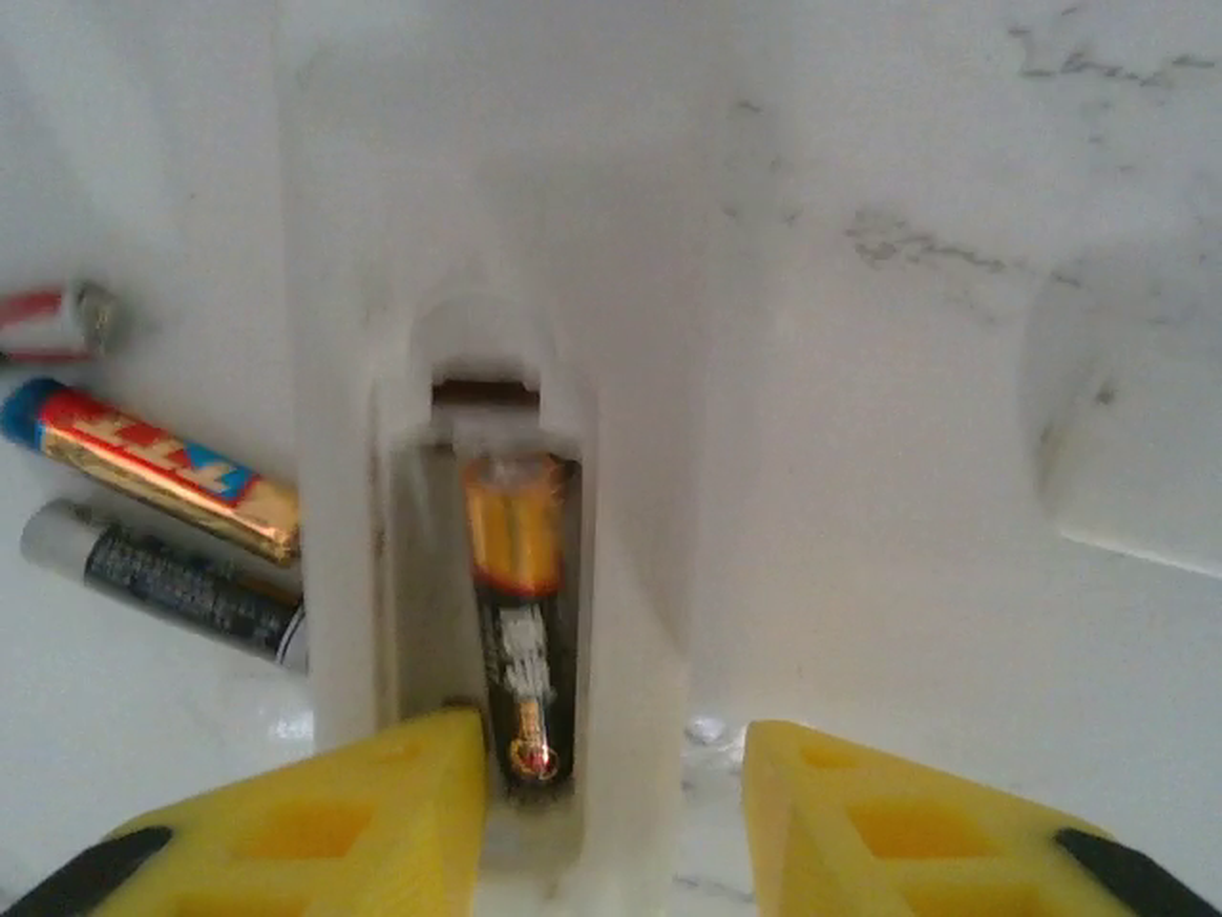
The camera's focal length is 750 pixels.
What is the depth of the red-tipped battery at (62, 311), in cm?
10.3
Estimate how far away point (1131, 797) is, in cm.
10.8
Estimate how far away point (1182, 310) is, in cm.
9.5
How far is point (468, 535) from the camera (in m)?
0.085
